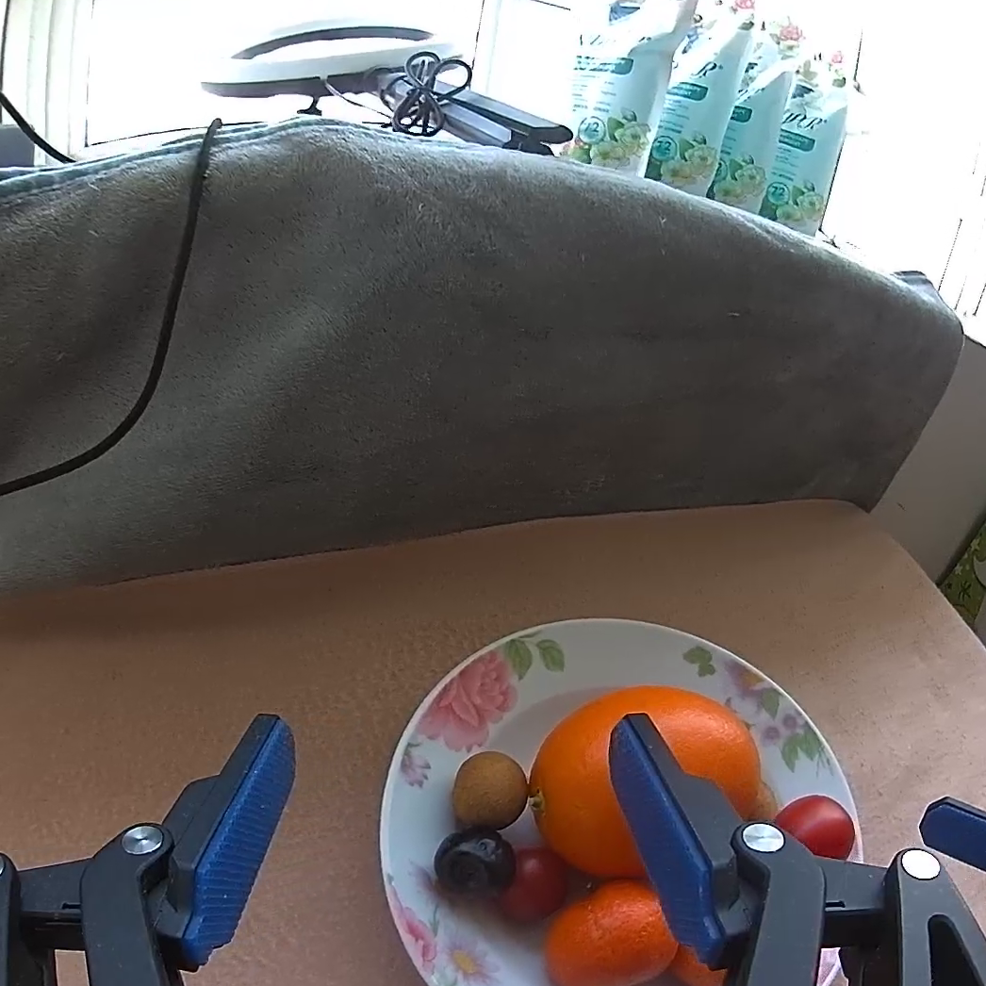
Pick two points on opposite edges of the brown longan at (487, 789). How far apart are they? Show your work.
Physical size ≈ 2.4 cm
Endpoints: (452, 787), (529, 792)
Apparent size = √((529 − 452)² + (792 − 787)²) = 77 px
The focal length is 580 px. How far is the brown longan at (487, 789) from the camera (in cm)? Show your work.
Distance = focal length × physical size / apparent size = 580 × 2.4 / 77 = 18.1 cm
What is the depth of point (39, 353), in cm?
15.7
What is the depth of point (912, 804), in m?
0.201
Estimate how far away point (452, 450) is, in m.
0.233
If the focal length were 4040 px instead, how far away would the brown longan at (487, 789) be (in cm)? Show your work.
Distance = focal length × physical size / apparent size = 4040 × 2.4 / 77 = 125.9 cm
